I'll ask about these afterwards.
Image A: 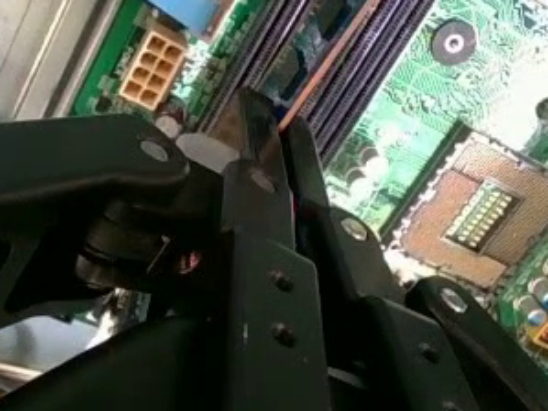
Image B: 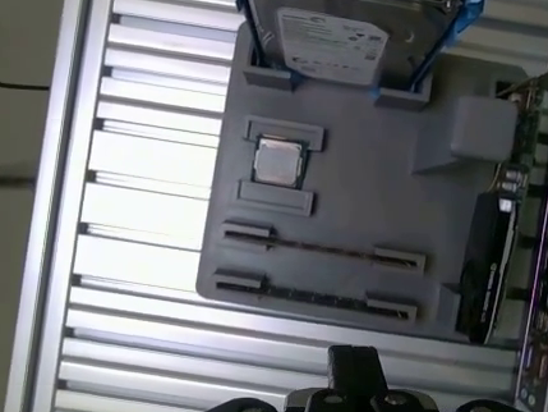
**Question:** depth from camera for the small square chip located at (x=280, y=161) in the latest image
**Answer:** The depth is 36.5cm.

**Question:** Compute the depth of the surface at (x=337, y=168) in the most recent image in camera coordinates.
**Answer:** It's 36.9cm away.

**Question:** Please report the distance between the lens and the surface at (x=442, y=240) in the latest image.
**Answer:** It's roughly 36.4cm from the lens.

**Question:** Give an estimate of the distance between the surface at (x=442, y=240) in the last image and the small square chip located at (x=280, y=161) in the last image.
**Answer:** It comes to 13.2cm.

